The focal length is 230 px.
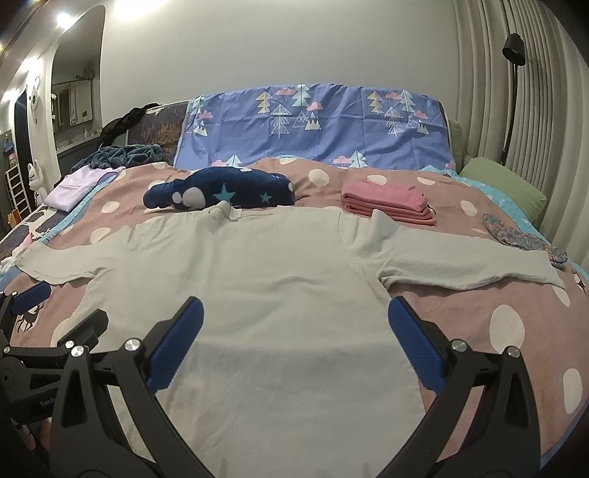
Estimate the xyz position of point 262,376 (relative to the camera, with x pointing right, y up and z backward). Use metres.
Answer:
(-0.031, -0.132, -0.176)

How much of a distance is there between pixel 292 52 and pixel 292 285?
131.0 centimetres

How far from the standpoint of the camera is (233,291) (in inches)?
10.64

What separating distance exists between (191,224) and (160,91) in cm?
135.3

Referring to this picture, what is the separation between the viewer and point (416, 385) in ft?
0.502

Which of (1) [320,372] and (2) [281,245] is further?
(2) [281,245]

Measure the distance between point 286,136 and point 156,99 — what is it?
98.5cm

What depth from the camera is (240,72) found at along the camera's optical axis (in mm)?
1037

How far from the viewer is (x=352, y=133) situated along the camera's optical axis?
1.021 meters

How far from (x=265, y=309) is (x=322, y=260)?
0.110 meters

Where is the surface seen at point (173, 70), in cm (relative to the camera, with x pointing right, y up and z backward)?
(-79.4, 106.1, -101.8)

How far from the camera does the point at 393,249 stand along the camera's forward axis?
31.9 cm

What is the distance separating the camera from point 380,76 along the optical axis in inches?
40.55

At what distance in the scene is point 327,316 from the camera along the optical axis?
233 millimetres

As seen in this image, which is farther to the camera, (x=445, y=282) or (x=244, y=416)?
(x=445, y=282)

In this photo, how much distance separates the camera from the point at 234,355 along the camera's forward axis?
0.192 m

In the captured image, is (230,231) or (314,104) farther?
(314,104)

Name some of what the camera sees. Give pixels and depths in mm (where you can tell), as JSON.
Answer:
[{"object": "pale grey long-sleeve shirt", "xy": [272, 294], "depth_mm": 267}, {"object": "green pillow", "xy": [504, 183]}]
